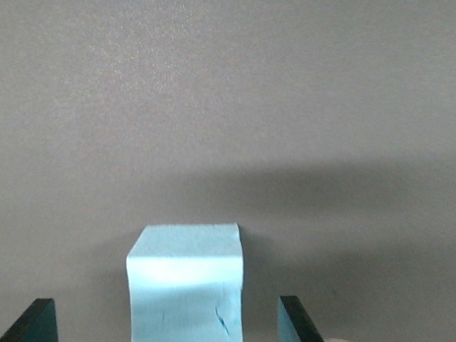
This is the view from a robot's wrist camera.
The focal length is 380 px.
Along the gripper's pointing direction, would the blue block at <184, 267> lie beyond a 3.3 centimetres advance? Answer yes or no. No
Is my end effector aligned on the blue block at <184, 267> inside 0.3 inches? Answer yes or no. No
